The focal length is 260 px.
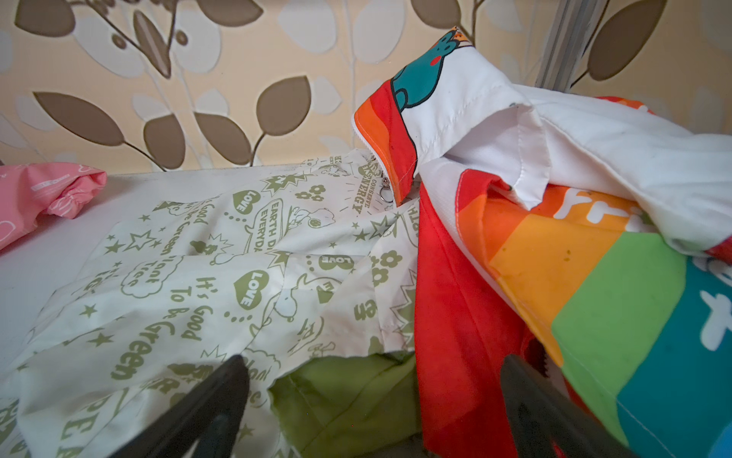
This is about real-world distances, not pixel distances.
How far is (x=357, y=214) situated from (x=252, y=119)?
0.947ft

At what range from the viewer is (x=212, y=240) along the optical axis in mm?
246

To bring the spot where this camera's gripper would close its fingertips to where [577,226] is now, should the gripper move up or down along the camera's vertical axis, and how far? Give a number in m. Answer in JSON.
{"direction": "up", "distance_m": 0.048}

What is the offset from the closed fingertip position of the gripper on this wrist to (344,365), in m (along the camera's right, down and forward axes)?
(-0.013, 0.022, 0.045)

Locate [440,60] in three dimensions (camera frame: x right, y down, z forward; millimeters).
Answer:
(57, -125, 211)

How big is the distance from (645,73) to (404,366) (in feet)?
1.292

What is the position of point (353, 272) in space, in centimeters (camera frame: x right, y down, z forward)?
(-1.3, 3.6, 19.8)

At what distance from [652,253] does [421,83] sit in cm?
18.5

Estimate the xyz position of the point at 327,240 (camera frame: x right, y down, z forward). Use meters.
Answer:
(-0.041, 0.015, 0.239)

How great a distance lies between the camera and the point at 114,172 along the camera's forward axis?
1.531 ft

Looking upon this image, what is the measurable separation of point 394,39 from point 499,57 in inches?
6.33

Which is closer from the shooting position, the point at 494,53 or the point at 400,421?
the point at 400,421

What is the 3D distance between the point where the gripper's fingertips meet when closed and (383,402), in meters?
0.057

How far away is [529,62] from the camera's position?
39.5 centimetres

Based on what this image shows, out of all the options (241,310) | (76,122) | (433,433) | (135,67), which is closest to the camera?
(433,433)

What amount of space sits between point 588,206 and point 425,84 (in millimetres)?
146

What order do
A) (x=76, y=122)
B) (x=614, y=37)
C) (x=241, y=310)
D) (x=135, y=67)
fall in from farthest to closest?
(x=76, y=122)
(x=135, y=67)
(x=614, y=37)
(x=241, y=310)

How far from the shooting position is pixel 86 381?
144 millimetres

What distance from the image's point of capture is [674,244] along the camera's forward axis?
11.2 centimetres

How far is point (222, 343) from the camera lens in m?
0.185

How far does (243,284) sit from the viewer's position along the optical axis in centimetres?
20.1

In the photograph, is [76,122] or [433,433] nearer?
[433,433]

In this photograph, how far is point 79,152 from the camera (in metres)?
0.444

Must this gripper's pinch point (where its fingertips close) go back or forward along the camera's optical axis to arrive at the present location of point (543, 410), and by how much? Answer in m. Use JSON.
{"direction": "back", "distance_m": 0.025}

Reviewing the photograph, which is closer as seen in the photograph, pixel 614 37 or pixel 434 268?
pixel 434 268

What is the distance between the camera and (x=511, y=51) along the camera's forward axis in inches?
15.17

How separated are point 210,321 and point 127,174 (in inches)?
16.07
